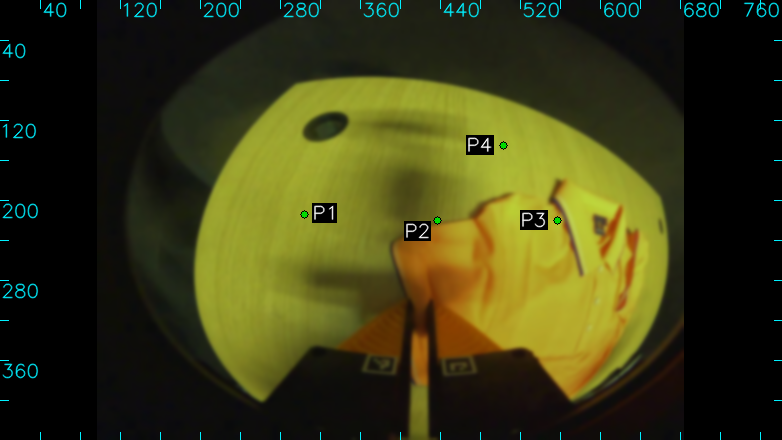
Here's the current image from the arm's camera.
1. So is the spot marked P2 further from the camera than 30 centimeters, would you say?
no
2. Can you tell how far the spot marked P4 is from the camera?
The camera is 18.1 centimeters from the spot marked P4.
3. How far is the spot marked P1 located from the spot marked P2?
About 11.7 centimeters.
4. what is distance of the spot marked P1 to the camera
I'd estimate 16.3 centimeters.
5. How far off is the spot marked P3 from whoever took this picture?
It's 15.3 centimeters away.
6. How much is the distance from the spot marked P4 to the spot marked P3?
The distance is about 11.4 centimeters.
